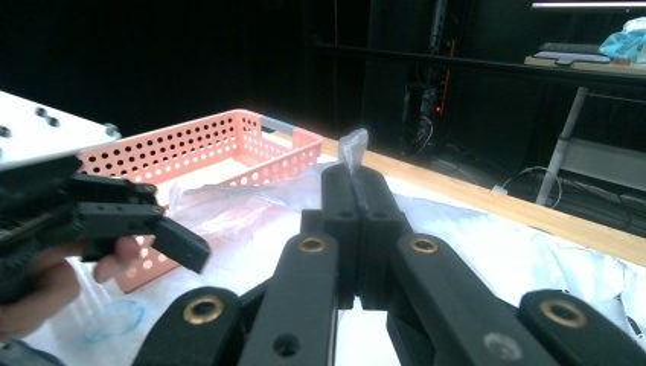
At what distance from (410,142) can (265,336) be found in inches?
75.91

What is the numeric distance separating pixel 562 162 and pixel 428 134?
26.49 inches

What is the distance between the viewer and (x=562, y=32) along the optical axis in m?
1.471

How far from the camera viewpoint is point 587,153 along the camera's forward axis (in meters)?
1.330

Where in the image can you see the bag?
[351,148]

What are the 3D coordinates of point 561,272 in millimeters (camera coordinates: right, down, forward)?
(230, 85, 315)

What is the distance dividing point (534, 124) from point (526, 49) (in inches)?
15.20

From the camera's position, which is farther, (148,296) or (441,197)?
(441,197)

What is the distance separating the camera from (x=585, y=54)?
1.027 m

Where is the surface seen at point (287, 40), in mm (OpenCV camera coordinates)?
(-145, -605, 1392)

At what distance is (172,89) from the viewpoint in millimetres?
1168

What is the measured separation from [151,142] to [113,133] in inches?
13.43

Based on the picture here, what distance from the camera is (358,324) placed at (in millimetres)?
276

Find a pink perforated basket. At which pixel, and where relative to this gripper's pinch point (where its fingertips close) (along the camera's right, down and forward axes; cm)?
(230, 141), offset (-16.5, -8.2, 45.5)

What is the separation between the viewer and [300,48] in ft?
4.518

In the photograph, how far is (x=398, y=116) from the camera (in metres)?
1.636

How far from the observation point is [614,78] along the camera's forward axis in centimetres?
79.4

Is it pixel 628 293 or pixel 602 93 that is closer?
pixel 628 293

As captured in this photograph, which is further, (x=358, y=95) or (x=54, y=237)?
(x=358, y=95)
